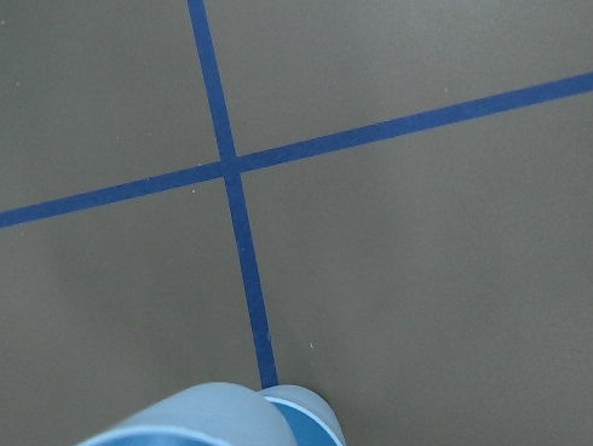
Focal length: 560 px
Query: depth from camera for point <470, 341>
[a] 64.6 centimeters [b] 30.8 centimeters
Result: [b]
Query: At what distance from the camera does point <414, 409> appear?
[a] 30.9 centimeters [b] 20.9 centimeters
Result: [a]
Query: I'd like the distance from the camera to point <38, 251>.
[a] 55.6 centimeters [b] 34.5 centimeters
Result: [b]
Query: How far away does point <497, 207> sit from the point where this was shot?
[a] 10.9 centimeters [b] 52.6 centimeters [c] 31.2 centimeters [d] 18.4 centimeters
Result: [c]
